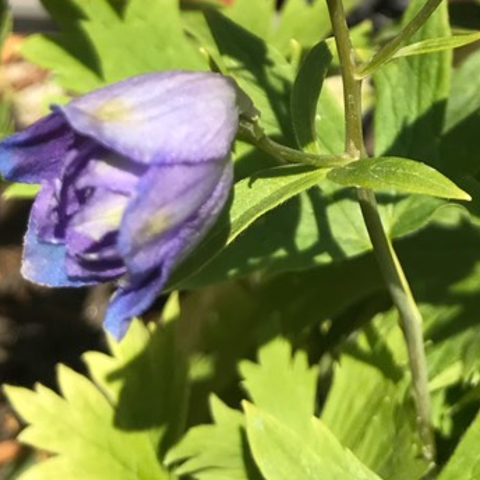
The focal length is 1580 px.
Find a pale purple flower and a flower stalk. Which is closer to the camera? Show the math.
Pale purple flower: at (126, 183), depth: about 23.7 cm
Flower stalk: at (376, 221), depth: about 27.2 cm
Compare the depths: 23.7 < 27.2
Closer: pale purple flower
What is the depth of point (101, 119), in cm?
23.5
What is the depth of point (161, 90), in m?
0.24
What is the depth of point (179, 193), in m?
0.24
